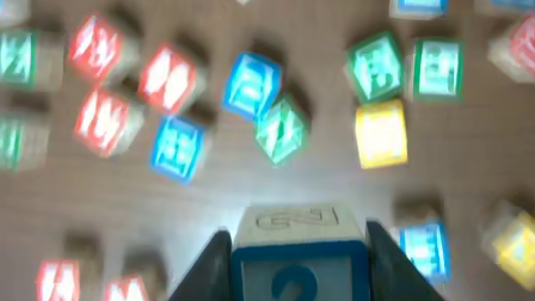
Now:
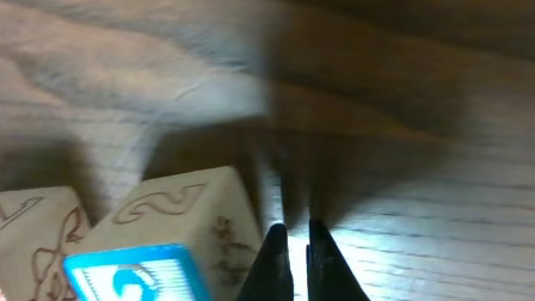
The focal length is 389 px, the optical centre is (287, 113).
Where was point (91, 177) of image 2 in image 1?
[162, 266]
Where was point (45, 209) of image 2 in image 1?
[148, 278]
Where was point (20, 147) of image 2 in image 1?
[136, 257]
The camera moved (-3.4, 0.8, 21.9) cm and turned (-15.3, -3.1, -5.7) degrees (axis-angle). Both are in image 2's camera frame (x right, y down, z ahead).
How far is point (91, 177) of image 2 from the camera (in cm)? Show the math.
In image 1: (162, 266)
Lens distortion: small
Corrected for the turn = (162, 266) rotated by (15.3, 3.1, 5.7) degrees = (183, 143)
Disparity in x = 183 − 91 = 92 px
Pixels from centre = 183 − 287 = -104 px
Depth = (focal length × move right − pixels from centre × move ahead) / disparity = (389 × (-3.4) − (-104) × 21.9) / 92 = (-1322.6 − (-2277.6)) / 92 = 955 / 92 = 10.4 cm
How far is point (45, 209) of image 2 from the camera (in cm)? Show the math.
In image 1: (148, 278)
Lens distortion: small
Corrected for the turn = (148, 278) rotated by (15.3, 3.1, 5.7) degrees = (170, 152)
Disparity in x = 170 − 45 = 125 px
Pixels from centre = 170 − 287 = -117 px
Depth = (focal length × move right − pixels from centre × move ahead) / disparity = (389 × (-3.4) − (-117) × 21.9) / 125 = (-1322.6 − (-2562.3)) / 125 = 1239.7 / 125 = 9.9 cm
